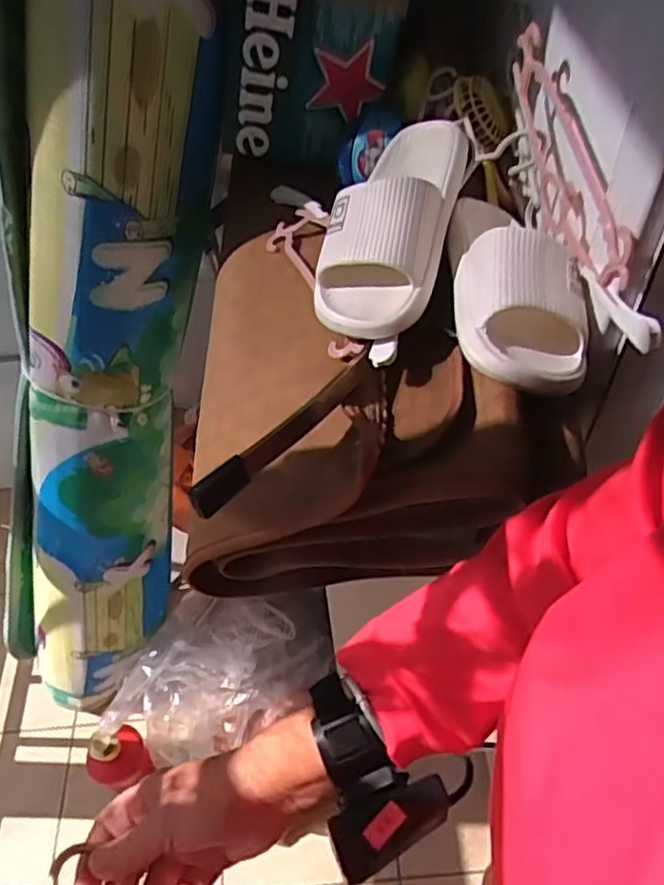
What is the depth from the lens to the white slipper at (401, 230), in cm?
60.1
